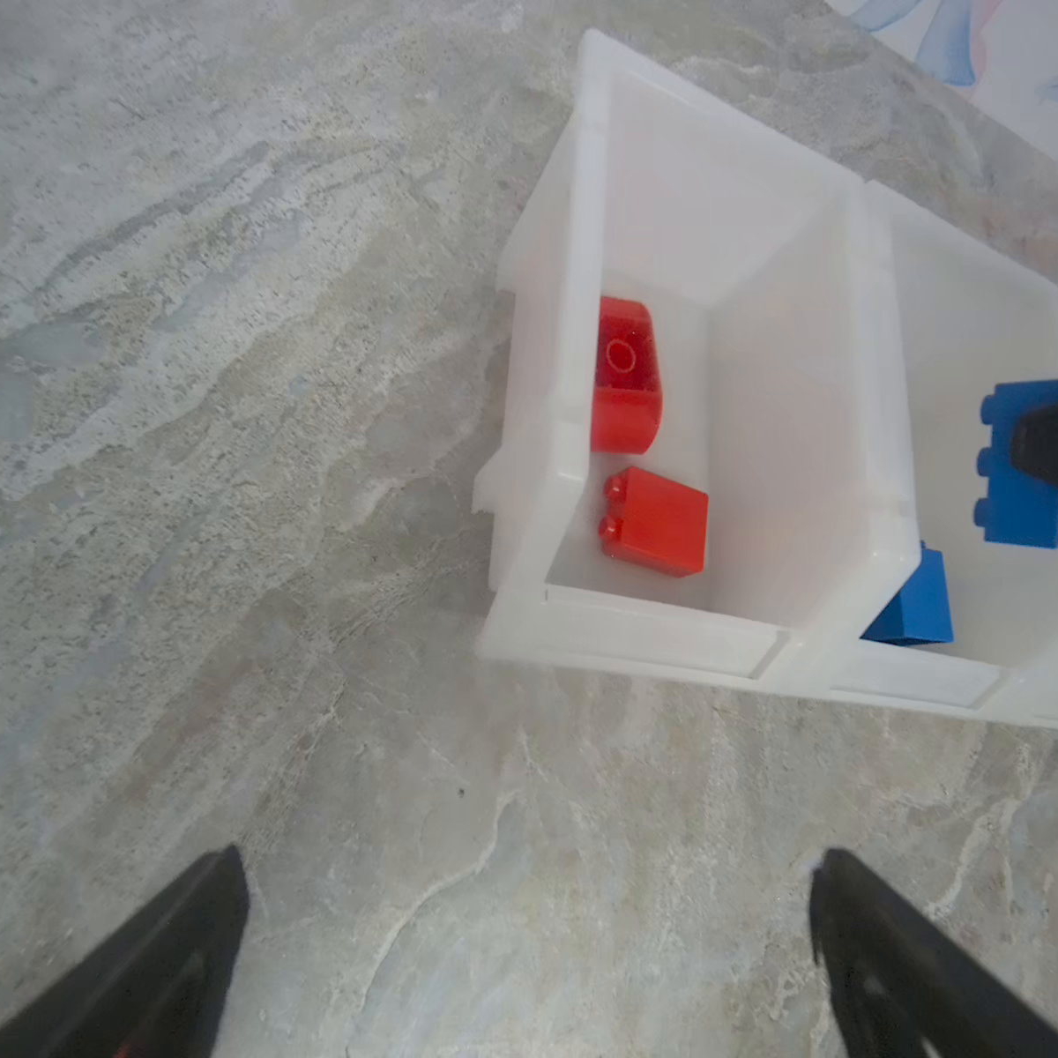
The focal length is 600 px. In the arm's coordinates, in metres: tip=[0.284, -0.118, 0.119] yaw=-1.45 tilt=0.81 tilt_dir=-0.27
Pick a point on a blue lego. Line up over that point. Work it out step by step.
Blue lego: pixel (1037, 516)
Going straight down, the gripper lands at: (395, 801)
Error right in the image ≈ 0.176 m
Error up in the image ≈ 0.080 m
Image right, in the arm's axes = (cos(yaw), sin(yaw)) = (cos(-1.45), sin(-1.45)) = (0.121, -0.993)
Image up, in the arm's axes = (-sin(yaw), cos(yaw)) = (0.993, 0.121)
Move = error right * image right + error up * image up = 0.176 * (0.121, -0.993) + 0.080 * (0.993, 0.121) = (0.101, -0.165) m
New position = tip + move = (0.284, -0.118) + (0.101, -0.165) = (0.385, -0.283) m
Distance to move = sqrt(0.101^2 + (-0.165)^2) = 0.193 m
Lined up before moving (within 0.02 m)? 0.193 >= 0.02, so no
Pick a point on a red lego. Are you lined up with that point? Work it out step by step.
Red lego: pixel (655, 512)
Going straight down, the gripper lands at: (395, 801)
Error right in the image ≈ 0.093 m
Error up in the image ≈ 0.096 m
Image right, in the arm's axes = (cos(yaw), sin(yaw)) = (cos(-1.45), sin(-1.45)) = (0.121, -0.993)
Image up, in the arm's axes = (-sin(yaw), cos(yaw)) = (0.993, 0.121)
Move = error right * image right + error up * image up = 0.093 * (0.121, -0.993) + 0.096 * (0.993, 0.121) = (0.107, -0.081) m
New position = tip + move = (0.284, -0.118) + (0.107, -0.081) = (0.391, -0.199) m
Distance to move = sqrt(0.107^2 + (-0.081)^2) = 0.134 m
Lined up (within 0.02 m)? 0.134 >= 0.02, so no
